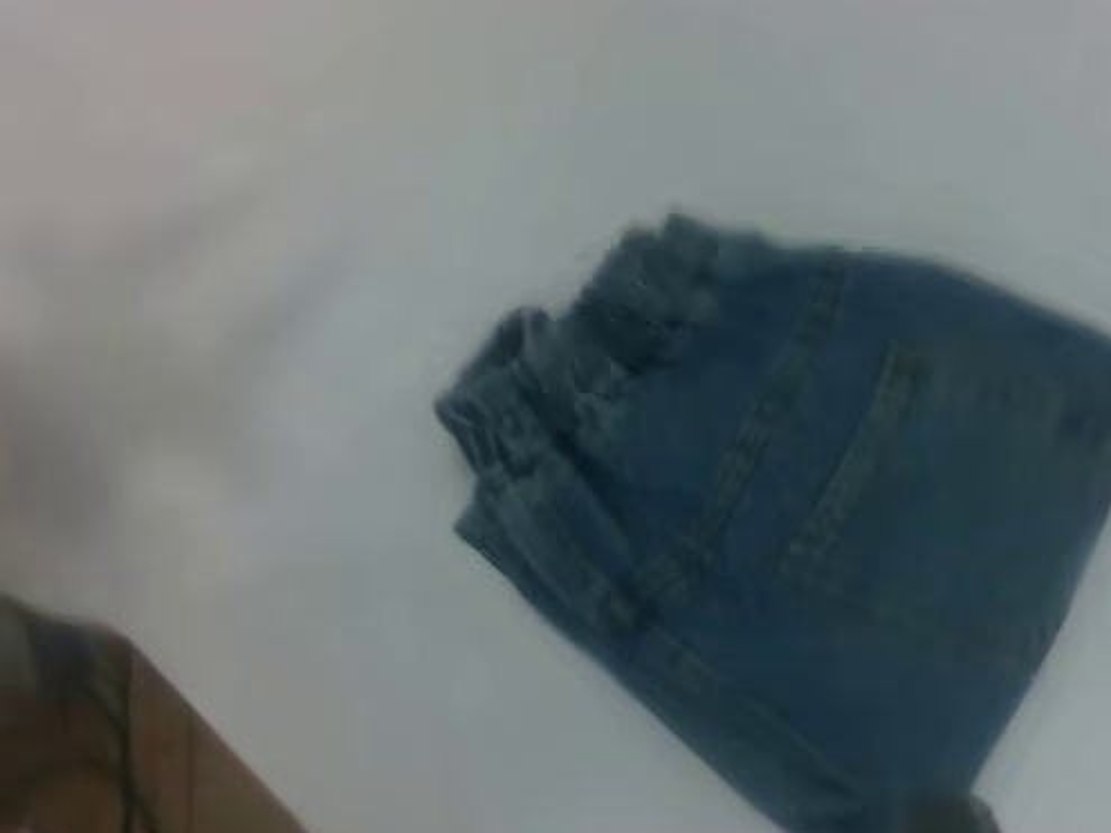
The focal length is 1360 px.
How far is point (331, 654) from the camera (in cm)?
59.0
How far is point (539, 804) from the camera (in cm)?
56.5
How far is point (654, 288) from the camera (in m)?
0.630
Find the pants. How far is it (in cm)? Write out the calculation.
Location: (831, 546)
Edges: (581, 289), (1042, 658)
Span in the image = sqrt((1042 - 581)**2 + (658 - 289)**2) = 590 px
Physical span ~ 26.3 cm
Distance from the camera = focal length * physical span / span in the image = 1360 * 26.3 / 590 = 60.6 cm
